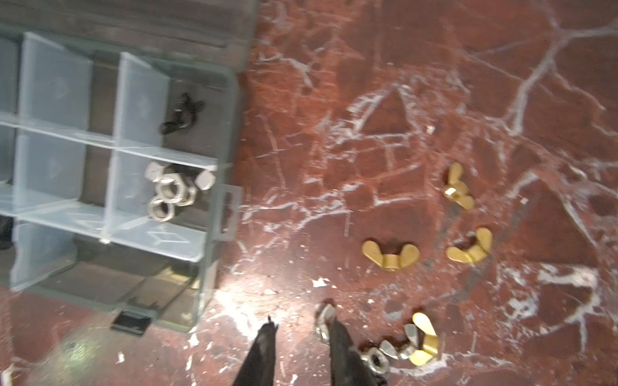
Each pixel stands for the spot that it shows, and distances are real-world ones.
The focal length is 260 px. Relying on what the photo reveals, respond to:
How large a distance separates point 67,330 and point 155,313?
14.6cm

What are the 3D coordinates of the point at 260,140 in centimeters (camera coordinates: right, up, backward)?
(-4.5, 4.5, -23.7)

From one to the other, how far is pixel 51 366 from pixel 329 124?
1.255 ft

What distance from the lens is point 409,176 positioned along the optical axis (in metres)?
0.24

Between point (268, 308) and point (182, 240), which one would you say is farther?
point (268, 308)

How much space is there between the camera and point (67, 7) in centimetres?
22.3

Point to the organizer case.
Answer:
[215,273]

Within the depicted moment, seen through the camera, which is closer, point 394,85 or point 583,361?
point 394,85

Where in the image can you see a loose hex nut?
(325, 319)

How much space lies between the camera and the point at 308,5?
220 mm

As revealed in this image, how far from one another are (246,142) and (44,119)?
0.513ft

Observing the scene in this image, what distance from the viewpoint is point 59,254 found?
0.23m

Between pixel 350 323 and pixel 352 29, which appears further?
pixel 350 323

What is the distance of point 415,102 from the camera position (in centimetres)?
22.9

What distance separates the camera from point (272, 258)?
9.93 inches

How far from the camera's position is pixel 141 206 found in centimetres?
22.4

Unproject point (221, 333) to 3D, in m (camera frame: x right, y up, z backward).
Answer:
(-0.089, -0.133, -0.265)

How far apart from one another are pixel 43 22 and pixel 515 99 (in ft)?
1.39

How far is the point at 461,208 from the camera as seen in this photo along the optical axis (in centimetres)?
24.0
